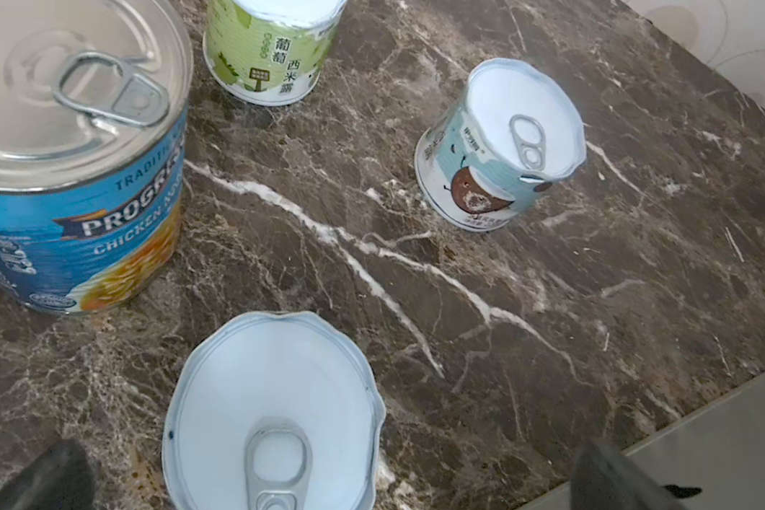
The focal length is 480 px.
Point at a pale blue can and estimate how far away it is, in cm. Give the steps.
Position in the image: (500, 146)
Edge pixels: (459, 99), (538, 200)
Span in pixels = √((538 - 459)² + (200 - 99)²) = 128 px
Real span ≈ 6.6 cm
Distance = focal length · real span / span in pixels = 480 · 6.6 / 128 = 24.8 cm
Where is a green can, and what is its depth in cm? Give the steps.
Position in the image: (277, 11)
Edge pixels: (207, 7), (341, 17)
Span in pixels = √((341 - 207)² + (17 - 7)²) = 134 px
Real span ≈ 7.0 cm
Distance = focal length · real span / span in pixels = 480 · 7.0 / 134 = 25.1 cm
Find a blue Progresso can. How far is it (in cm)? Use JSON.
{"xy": [31, 101], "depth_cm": 13.5}
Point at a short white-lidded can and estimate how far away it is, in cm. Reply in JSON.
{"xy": [274, 449], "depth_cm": 15.9}
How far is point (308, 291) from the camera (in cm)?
24.9
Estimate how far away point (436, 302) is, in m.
0.269
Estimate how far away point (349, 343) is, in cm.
17.6
